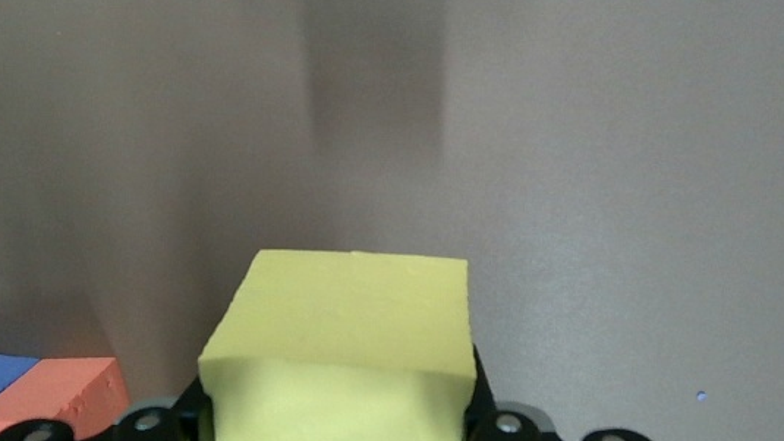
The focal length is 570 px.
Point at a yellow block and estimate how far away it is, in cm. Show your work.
Pixel: (339, 356)
Endpoints: (202, 384), (472, 384)
Span in pixels = 472 - 202 = 270 px
Physical span ≈ 6.0 cm
Distance from the camera = focal length × physical span / span in pixels = 570 × 6.0 / 270 = 12.7 cm
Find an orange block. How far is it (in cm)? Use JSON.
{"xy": [81, 393], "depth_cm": 33.8}
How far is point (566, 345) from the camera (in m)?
0.308
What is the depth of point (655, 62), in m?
0.262
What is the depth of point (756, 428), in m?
0.300
